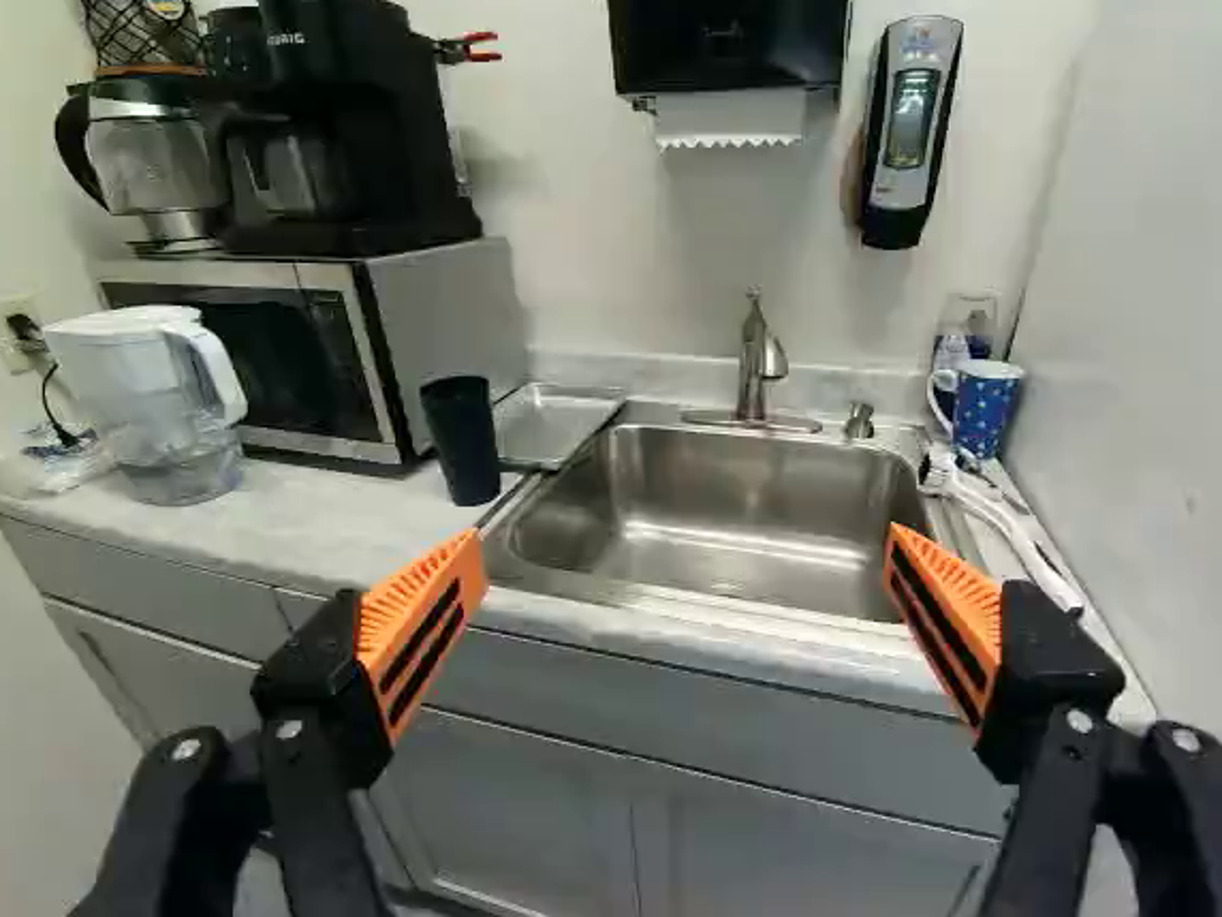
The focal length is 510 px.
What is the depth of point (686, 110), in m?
0.69
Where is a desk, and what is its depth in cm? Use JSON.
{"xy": [327, 535], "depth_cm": 66.1}
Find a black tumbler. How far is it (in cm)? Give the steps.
Location: (462, 441)
Edges: (452, 376), (471, 505)
Size in the image = sqrt((471 - 452)**2 + (505 - 376)**2) = 130 px
Physical size ~ 18.3 cm
Depth = focal length * physical size / size in the image = 510 * 18.3 / 130 = 71.8 cm
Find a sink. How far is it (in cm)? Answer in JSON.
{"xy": [714, 499], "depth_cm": 96.5}
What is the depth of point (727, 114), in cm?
68.0
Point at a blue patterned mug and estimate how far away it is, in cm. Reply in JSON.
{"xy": [983, 409], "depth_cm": 77.5}
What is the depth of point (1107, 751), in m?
0.10
